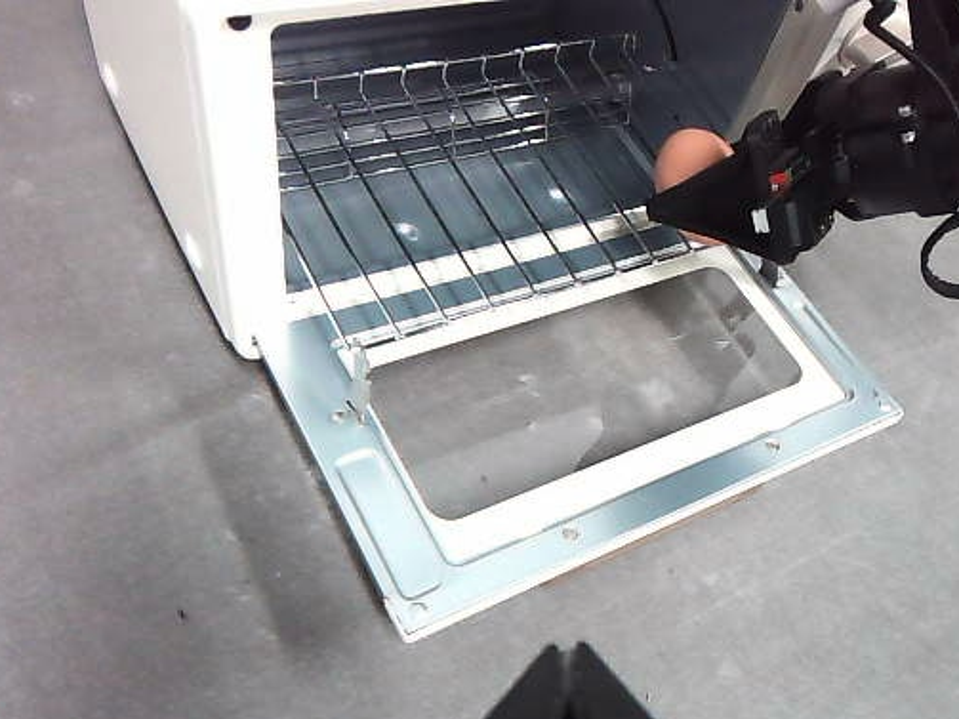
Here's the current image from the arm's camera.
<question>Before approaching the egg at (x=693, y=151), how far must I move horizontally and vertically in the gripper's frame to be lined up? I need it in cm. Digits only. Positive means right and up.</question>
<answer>[+6.3, +6.3]</answer>
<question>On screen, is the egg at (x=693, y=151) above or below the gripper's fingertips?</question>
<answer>above</answer>
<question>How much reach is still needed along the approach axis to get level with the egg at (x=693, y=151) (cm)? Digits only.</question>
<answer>37.1</answer>
